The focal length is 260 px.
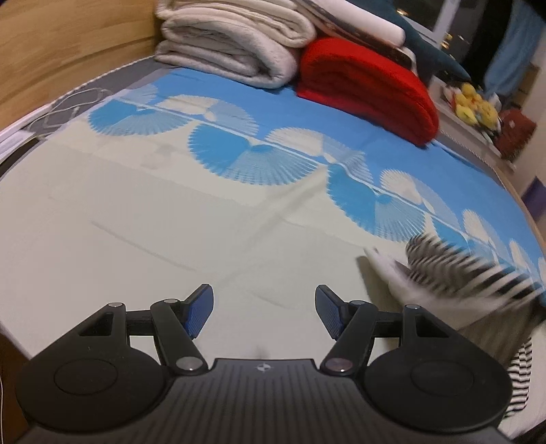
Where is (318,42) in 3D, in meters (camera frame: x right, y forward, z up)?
(0.188, 0.712, 0.659)

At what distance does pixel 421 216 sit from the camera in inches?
20.73

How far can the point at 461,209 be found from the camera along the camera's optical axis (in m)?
0.622

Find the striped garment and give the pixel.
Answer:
(478, 273)

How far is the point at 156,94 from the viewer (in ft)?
1.976

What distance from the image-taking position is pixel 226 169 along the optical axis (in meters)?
0.454

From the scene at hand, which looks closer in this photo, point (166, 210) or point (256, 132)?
point (166, 210)

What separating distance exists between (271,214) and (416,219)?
1.169 ft

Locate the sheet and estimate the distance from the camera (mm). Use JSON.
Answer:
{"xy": [137, 219], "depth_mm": 339}

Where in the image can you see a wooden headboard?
[68,44]

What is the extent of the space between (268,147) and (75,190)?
1.315ft

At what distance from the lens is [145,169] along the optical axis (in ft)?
1.336

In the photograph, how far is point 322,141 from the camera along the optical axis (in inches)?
24.57

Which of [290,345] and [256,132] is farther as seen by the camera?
[256,132]

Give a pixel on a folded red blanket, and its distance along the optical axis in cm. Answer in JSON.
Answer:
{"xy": [369, 89], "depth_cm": 72.7}

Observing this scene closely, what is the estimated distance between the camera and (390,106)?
754 mm

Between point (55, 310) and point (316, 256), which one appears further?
point (316, 256)

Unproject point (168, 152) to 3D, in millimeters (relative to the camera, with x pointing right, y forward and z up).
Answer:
(-188, 448, 145)

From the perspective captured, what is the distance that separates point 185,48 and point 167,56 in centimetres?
8.6

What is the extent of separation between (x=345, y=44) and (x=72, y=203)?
0.919 meters

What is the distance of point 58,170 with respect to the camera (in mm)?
351
